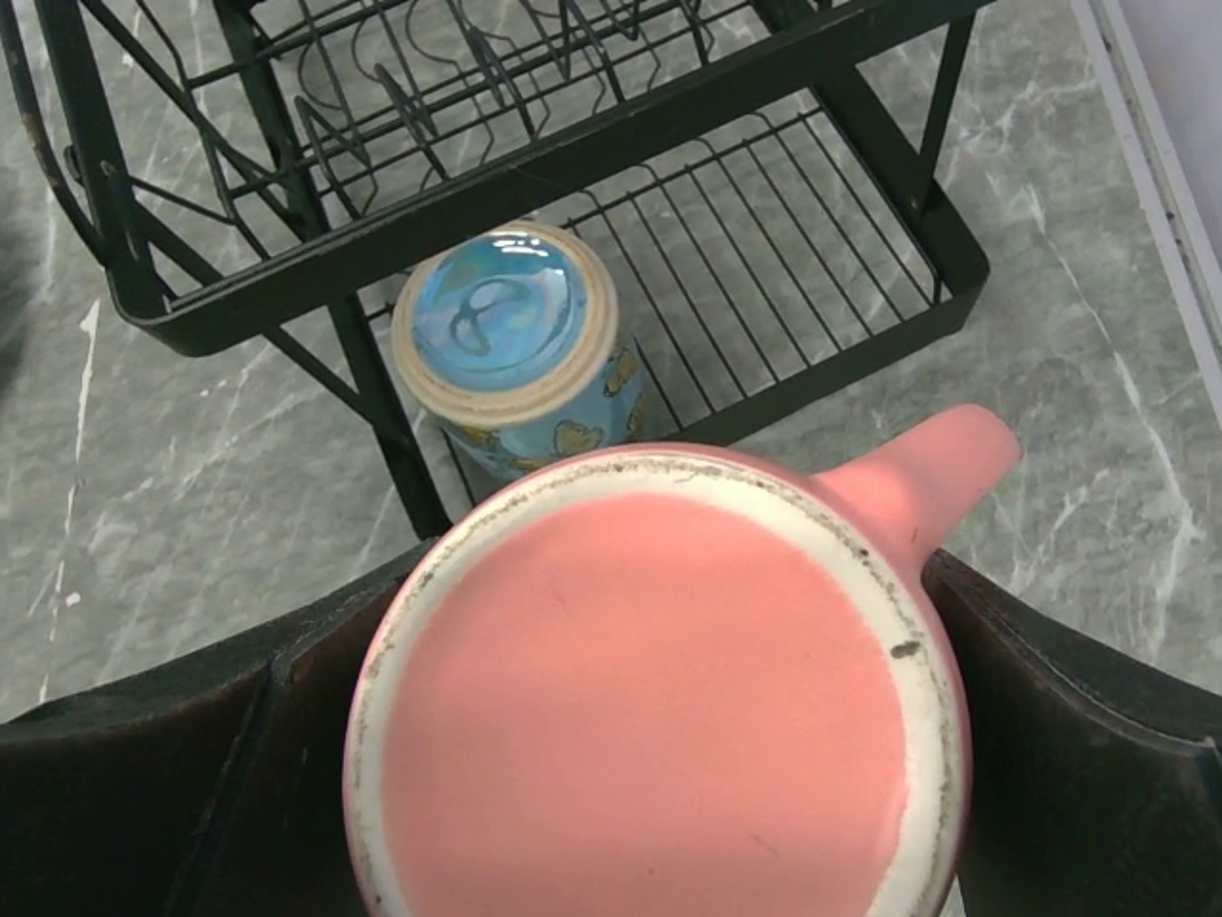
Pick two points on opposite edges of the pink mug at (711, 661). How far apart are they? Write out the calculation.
Real size ≈ 5.7 cm
Opposite edges: (365, 661), (953, 661)
Size in pixels = 953 − 365 = 588 px
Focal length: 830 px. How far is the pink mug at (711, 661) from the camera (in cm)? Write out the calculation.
Distance = focal length × real size ÷ size in pixels = 830 × 5.7 ÷ 588 = 8.0 cm
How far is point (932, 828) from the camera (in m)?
0.075
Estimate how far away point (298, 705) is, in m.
0.090
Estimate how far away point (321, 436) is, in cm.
44.0
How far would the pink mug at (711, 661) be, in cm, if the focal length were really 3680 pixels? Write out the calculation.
Distance = focal length × real size ÷ size in pixels = 3680 × 5.7 ÷ 588 = 35.7 cm
